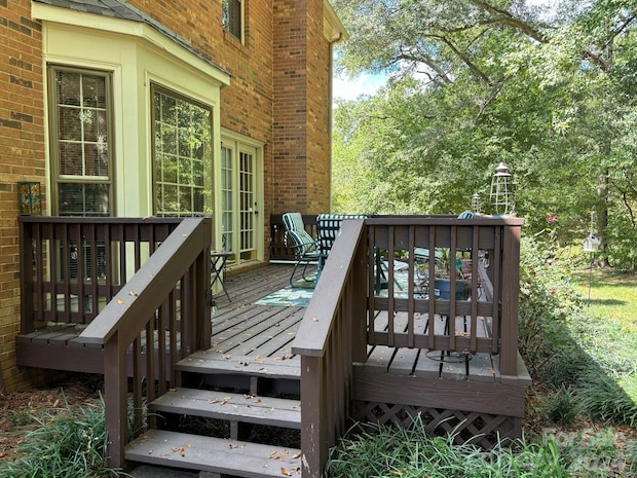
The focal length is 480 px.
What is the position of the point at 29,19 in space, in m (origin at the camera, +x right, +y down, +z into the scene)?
(-2.23, -1.70, 3.75)

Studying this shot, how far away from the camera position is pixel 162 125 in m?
4.64

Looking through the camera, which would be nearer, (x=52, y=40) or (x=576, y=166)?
(x=52, y=40)

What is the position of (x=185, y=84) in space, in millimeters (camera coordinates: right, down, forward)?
(-1362, -1577, 4961)

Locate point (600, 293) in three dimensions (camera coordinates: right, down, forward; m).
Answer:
(5.85, 1.13, 10.02)

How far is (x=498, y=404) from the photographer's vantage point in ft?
9.25

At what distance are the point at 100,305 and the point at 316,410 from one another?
9.14 ft

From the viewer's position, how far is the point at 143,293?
284 cm

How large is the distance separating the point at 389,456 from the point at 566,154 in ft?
37.9

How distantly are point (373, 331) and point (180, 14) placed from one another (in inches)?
195

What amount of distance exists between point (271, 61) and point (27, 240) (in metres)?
6.57

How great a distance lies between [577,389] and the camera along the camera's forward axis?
3.99 meters

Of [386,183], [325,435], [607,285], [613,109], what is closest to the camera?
[325,435]

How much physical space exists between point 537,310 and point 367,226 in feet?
10.7

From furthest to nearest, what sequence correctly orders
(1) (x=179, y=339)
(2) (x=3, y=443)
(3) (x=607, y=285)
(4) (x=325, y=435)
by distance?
(3) (x=607, y=285) > (1) (x=179, y=339) > (2) (x=3, y=443) > (4) (x=325, y=435)

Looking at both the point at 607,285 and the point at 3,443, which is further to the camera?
the point at 607,285

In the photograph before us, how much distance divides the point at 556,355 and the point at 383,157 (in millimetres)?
12346

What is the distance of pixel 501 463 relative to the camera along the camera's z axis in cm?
245

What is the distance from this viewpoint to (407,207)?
15.7 metres

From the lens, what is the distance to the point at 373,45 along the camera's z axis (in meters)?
13.7

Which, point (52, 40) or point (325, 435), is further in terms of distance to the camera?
point (52, 40)

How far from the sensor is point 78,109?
405 cm

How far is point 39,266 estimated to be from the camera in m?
3.81
